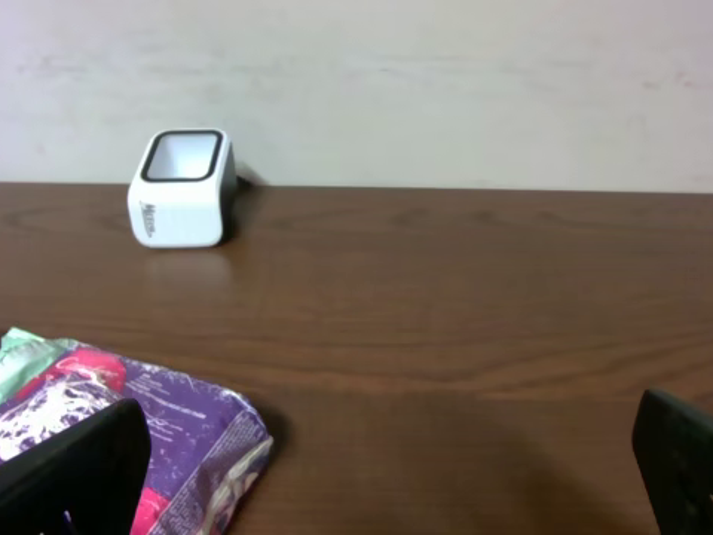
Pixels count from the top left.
Relative to the camera, point (514, 494) sits at a depth of 251 mm.
Relative to the camera, point (505, 373) sits at a depth of 326 mm.
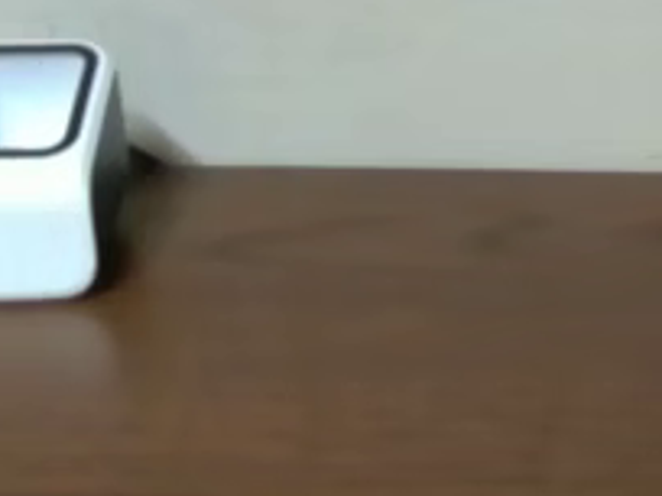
Relative to the camera, point (420, 69) sits at a depth of 588 mm.
Relative to the camera, point (605, 95) sits at a depth of 579 mm.
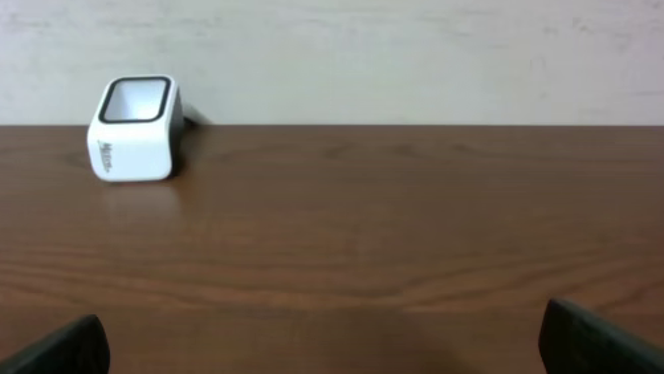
Relative to the camera, point (247, 259) sits at a depth of 363 mm.
Relative to the camera, point (196, 7) sits at a depth of 530 mm.
